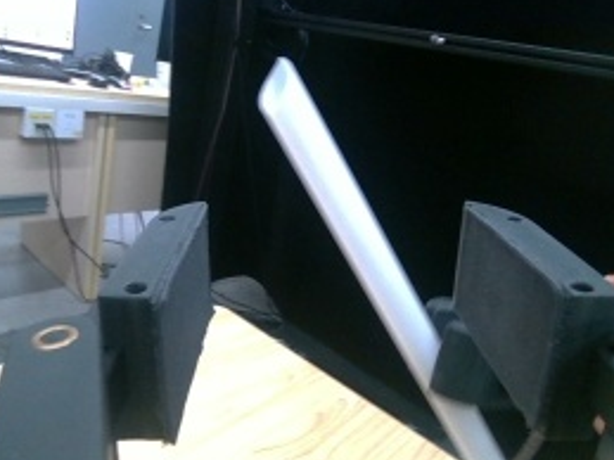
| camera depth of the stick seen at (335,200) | 0.13 m. |
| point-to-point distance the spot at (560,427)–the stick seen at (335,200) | 0.07 m. |
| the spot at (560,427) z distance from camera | 0.08 m. |
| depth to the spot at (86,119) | 1.53 m. |
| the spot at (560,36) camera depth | 1.03 m. |
